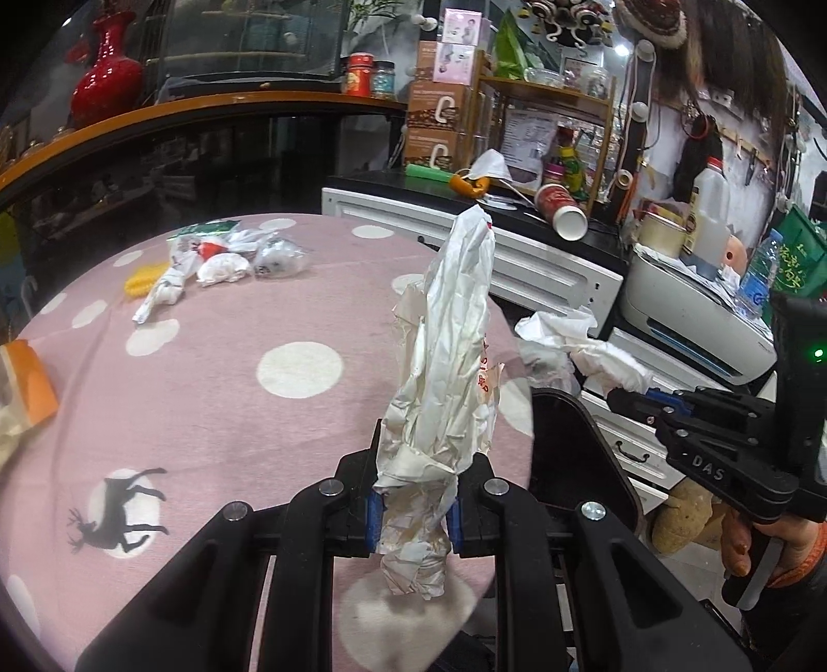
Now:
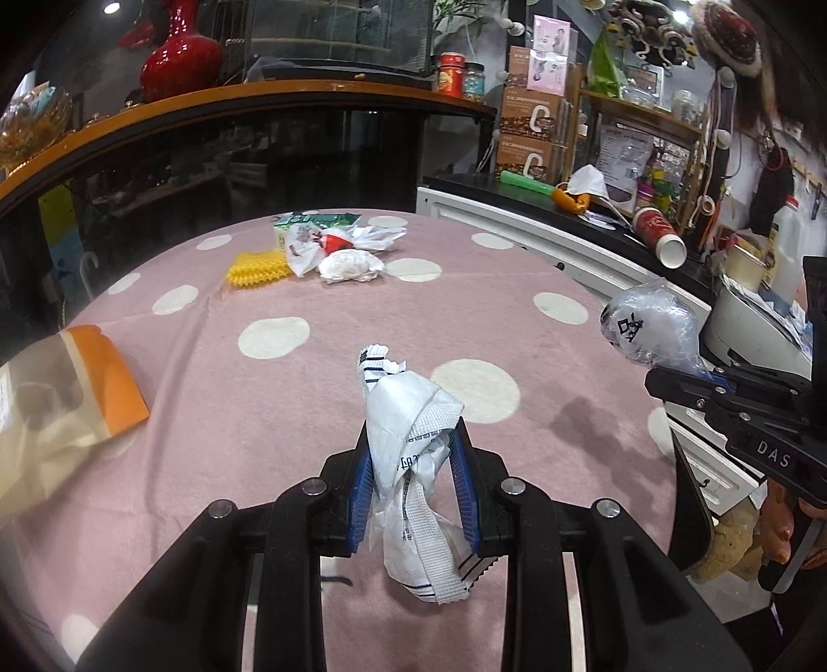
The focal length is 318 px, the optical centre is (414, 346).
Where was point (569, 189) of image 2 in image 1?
[468, 174]
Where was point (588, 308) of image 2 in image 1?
hidden
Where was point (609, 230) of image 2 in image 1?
[508, 211]
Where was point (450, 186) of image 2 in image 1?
[353, 184]
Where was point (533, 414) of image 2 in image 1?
[350, 389]
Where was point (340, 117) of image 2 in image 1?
[267, 124]
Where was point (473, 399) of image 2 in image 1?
[295, 377]
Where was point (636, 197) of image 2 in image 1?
[542, 176]
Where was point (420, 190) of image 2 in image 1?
[325, 190]
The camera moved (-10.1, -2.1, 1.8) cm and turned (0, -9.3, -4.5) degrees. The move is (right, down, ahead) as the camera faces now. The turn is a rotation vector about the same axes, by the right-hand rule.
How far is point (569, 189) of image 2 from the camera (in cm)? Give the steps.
Match in image 1: (468, 174)
Lens distortion: too large to triangulate
Depth ≈ 64.6 cm
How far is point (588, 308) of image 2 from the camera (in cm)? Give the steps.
Match in image 1: hidden, so can't triangulate
Depth ≈ 35.7 cm
